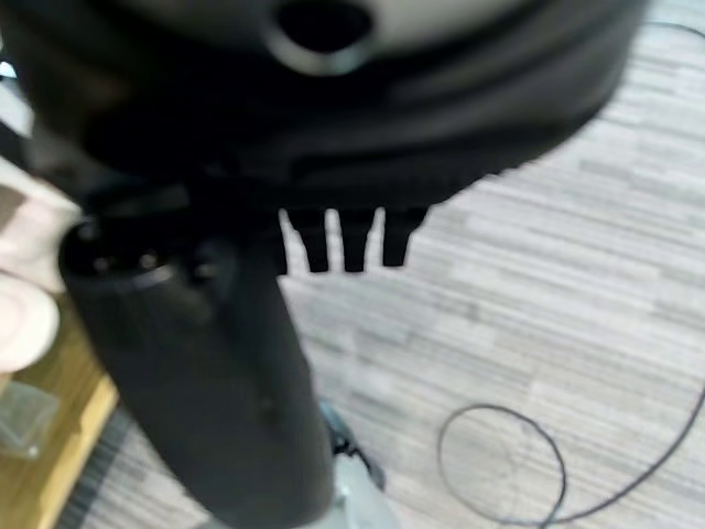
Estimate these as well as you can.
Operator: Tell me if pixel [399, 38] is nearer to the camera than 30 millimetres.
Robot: nope
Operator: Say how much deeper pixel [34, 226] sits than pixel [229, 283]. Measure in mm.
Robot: 287
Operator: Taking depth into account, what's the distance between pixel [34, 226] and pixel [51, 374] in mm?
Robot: 258
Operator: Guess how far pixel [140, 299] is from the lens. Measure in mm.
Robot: 52
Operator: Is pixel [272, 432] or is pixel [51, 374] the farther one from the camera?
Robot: pixel [51, 374]
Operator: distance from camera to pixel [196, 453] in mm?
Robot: 71
